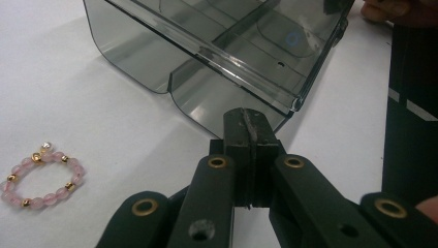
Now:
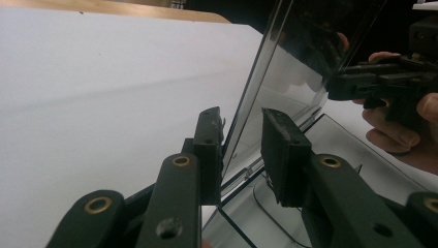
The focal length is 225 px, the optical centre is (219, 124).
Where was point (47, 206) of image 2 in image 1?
out of view
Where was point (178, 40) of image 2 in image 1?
out of view
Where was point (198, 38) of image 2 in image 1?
out of view
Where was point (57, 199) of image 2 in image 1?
out of view
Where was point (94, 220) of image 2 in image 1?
on the gripper
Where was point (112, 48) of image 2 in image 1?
out of view
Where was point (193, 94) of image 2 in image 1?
out of view
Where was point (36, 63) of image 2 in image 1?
out of view
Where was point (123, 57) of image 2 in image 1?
out of view
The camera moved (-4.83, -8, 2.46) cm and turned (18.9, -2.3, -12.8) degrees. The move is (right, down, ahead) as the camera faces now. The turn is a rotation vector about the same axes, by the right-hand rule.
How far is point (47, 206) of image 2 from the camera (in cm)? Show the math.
Match in image 1: out of view, so can't triangulate
Depth by eye: about 12.0 cm
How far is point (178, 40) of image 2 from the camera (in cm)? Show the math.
Match in image 1: out of view, so can't triangulate
Depth by eye: about 34.3 cm
